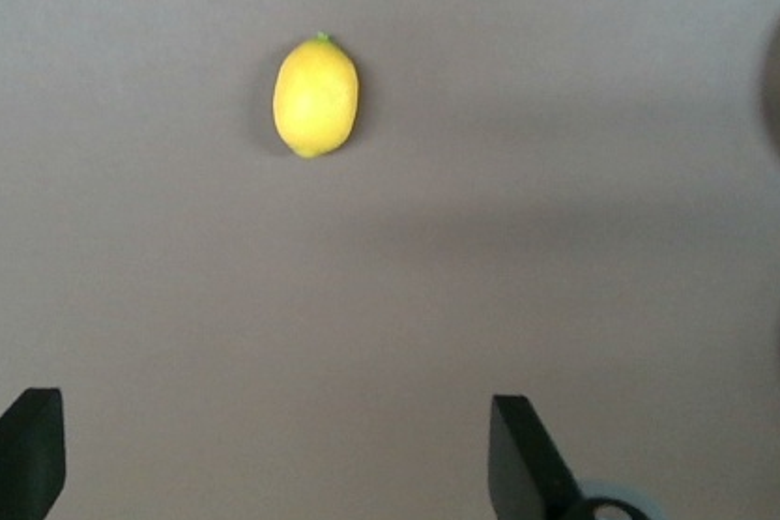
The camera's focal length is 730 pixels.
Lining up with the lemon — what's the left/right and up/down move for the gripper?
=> Right by 0.1in, then up by 2.9in
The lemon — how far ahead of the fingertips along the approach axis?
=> 14.4in
